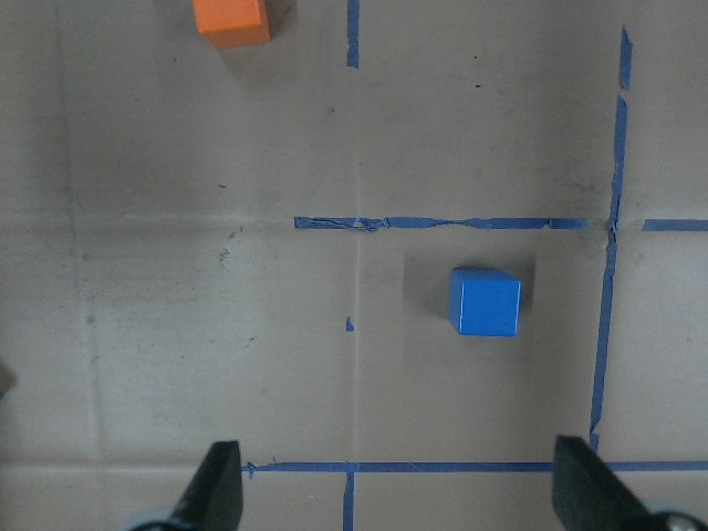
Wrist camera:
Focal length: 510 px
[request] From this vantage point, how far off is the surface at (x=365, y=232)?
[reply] 46.6 cm.
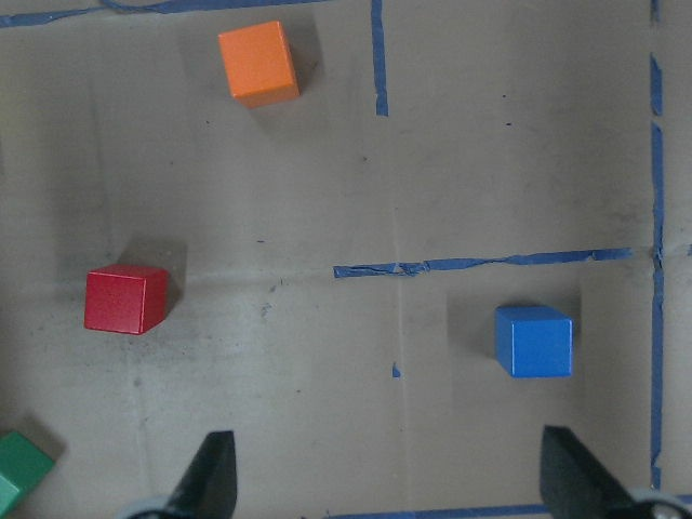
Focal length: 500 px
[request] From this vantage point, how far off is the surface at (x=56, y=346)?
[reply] 46.7 cm.
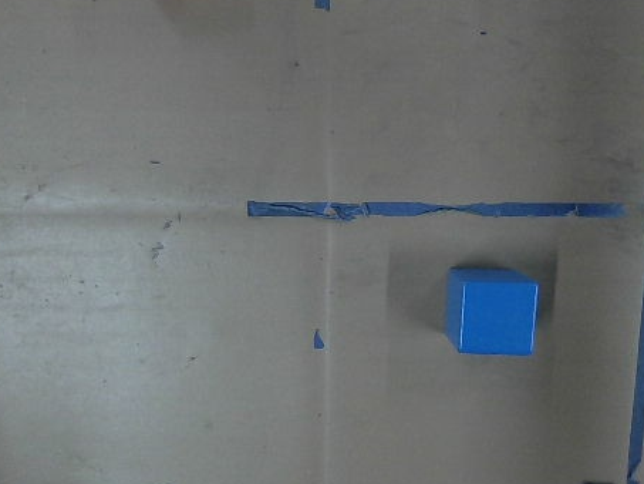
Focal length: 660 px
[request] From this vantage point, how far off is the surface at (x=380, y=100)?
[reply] 45.5 cm.
